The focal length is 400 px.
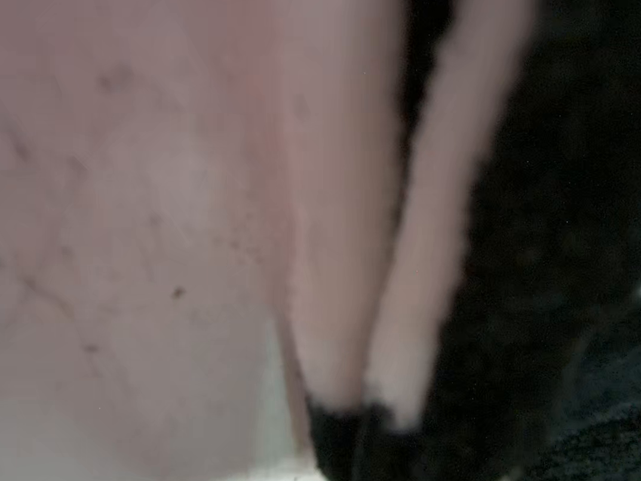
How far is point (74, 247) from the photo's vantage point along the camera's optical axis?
0.05 metres

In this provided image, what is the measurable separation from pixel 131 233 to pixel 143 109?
0.01m

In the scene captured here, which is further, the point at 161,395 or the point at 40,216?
the point at 161,395

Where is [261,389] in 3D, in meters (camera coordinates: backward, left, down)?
(-0.069, 0.009, 0.023)

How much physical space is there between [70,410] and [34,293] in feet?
0.07

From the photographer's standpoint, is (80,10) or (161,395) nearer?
(80,10)

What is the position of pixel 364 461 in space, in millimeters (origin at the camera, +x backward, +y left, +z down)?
(-65, -8, 35)

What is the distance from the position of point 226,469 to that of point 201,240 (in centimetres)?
5.3

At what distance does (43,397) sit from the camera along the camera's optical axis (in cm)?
5.9

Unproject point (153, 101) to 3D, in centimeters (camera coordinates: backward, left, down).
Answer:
(-3.9, 1.4, -1.1)

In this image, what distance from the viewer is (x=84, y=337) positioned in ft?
0.18

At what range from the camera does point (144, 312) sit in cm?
5.4

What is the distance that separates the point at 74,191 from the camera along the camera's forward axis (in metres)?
0.04

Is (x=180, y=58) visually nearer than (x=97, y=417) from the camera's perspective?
Yes

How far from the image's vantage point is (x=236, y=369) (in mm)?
64

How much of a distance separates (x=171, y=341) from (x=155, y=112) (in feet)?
0.10

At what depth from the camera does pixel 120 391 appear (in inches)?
2.41

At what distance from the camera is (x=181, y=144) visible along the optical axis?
42mm

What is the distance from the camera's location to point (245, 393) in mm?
68
